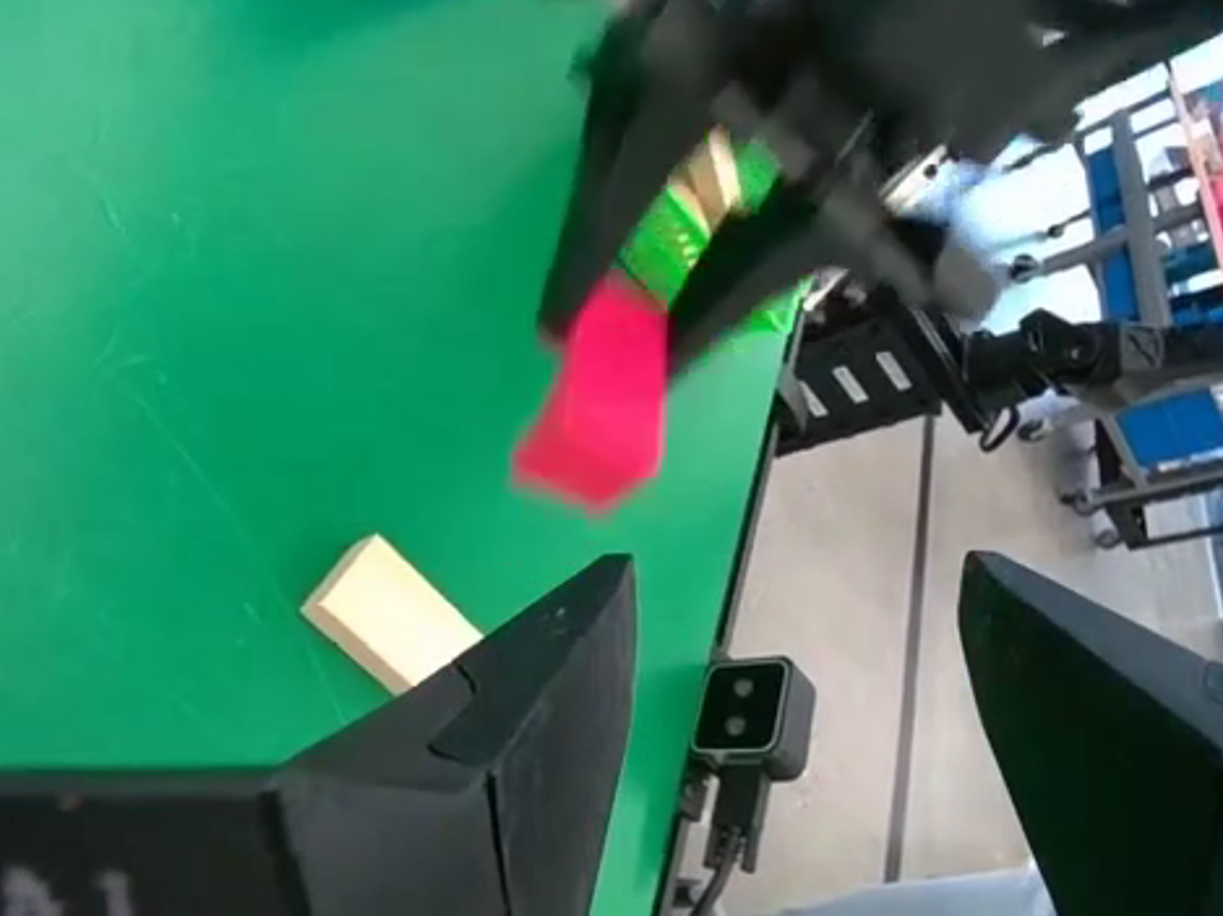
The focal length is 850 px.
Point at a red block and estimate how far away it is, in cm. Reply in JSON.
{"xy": [593, 405], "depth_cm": 21.3}
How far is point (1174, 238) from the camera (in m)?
3.396
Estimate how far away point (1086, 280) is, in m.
3.644
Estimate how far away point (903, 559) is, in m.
2.074
